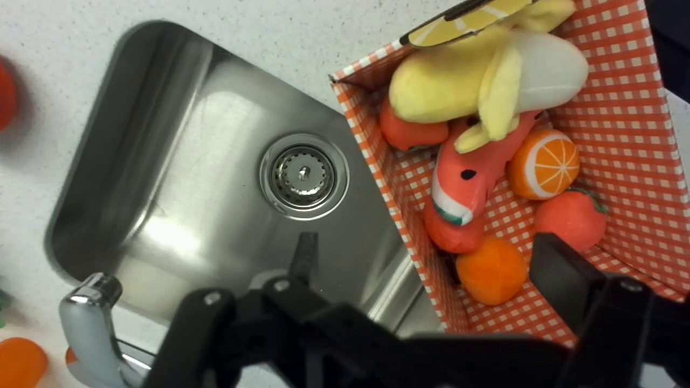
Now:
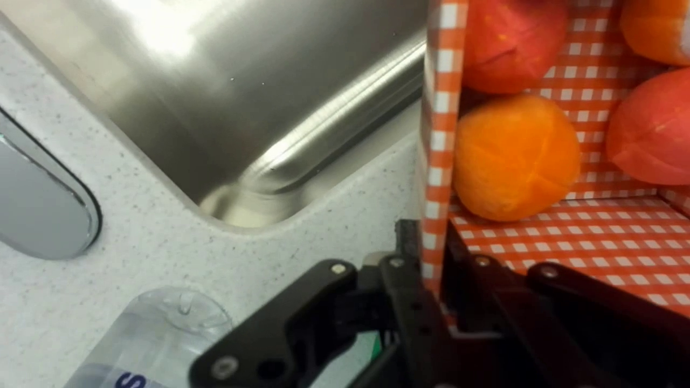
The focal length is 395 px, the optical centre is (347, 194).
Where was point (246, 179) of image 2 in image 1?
hidden
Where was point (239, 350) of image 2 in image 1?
on the gripper
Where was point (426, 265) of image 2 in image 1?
on the gripper
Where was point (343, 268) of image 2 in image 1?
on the gripper
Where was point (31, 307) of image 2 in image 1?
out of view
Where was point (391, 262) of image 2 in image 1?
on the gripper
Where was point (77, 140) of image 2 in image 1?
out of view
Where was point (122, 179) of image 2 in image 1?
out of view
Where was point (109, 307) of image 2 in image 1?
out of view
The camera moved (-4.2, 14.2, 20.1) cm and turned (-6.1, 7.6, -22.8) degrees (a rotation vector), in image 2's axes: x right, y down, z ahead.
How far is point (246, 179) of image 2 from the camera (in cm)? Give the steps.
In image 1: hidden, so can't triangulate
Depth by eye ≈ 35.1 cm
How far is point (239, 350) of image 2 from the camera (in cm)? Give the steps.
In image 1: it moves with the camera, so can't triangulate
Depth by eye ≈ 8.9 cm
